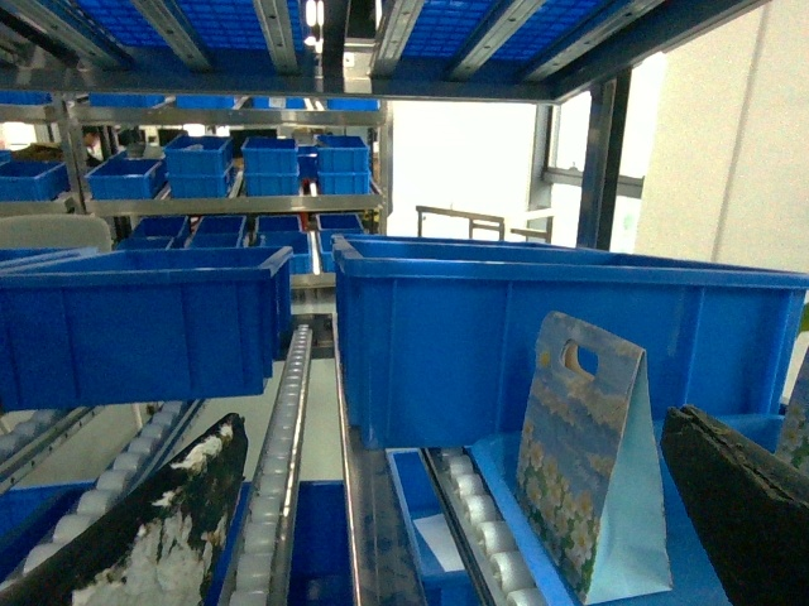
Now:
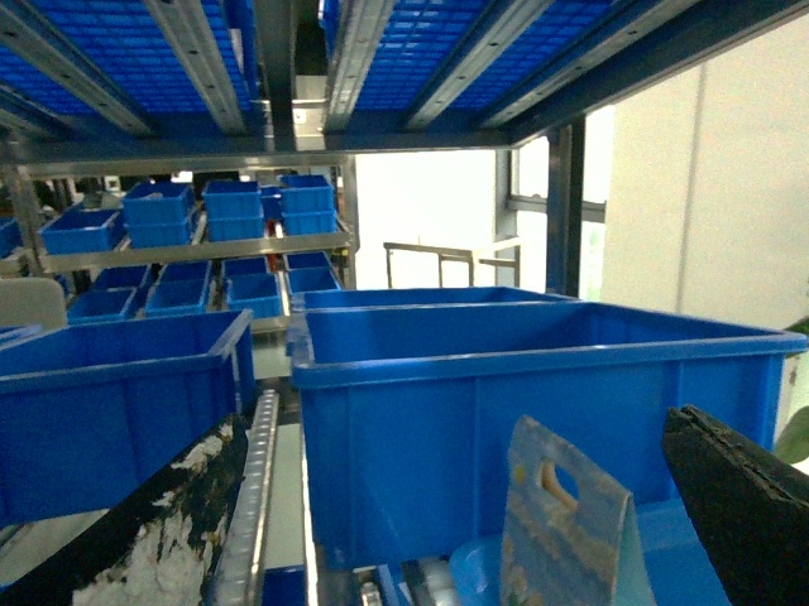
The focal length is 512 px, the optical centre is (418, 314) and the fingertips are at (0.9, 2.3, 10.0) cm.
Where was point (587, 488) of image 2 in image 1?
[606, 355]
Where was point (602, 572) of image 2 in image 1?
[613, 421]
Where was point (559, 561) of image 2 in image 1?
[575, 425]
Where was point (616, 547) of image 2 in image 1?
[628, 396]
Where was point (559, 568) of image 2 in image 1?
[574, 431]
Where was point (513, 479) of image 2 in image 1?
[538, 365]
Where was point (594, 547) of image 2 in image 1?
[608, 402]
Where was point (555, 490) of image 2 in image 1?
[576, 369]
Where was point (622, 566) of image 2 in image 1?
[631, 413]
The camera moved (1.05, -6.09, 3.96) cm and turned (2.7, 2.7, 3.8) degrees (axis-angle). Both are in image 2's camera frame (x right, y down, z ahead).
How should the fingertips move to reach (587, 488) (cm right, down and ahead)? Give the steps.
Match in image 1: (606, 355)
Lens distortion: small
With the camera's turn undone = (606, 355) rotated by (-2.7, -2.7, -3.8) degrees = (583, 367)
Disparity in y = 367 - 488 = -121 px
Pixels from centre = 367 - 314 = 53 px
Depth = (focal length * move down - pixels from centre * move ahead) / disparity = (512 * (-6.09) - 53 * 3.96) / (-121) = (-3118.08 - 209.88) / (-121) = -3327.96 / (-121) = 27.5 cm
Right of the camera ~ 9.1 cm
Down from the camera ~ 9.5 cm
Offset = (right, down, depth) - fingertips = (9.1, 9.5, 27.5) - (0.9, 2.3, 10.0) = (8.2, 7.2, 17.5) cm
Between the fingers? no
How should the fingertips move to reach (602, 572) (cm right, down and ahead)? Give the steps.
Match in image 1: (613, 421)
Lens distortion: small
With the camera's turn undone = (613, 421) rotated by (-2.7, -2.7, -3.8) degrees = (595, 432)
Disparity in y = 432 - 572 = -140 px
Pixels from centre = 432 - 314 = 118 px
Depth = (focal length * move down - pixels from centre * move ahead) / disparity = (512 * (-6.09) - 118 * 3.96) / (-140) = (-3118.08 - 467.28) / (-140) = -3585.36 / (-140) = 25.6 cm
Right of the camera ~ 9.2 cm
Down from the camera ~ 13.1 cm
Offset = (right, down, depth) - fingertips = (9.2, 13.1, 25.6) - (0.9, 2.3, 10.0) = (8.3, 10.8, 15.6) cm
Between the fingers? no
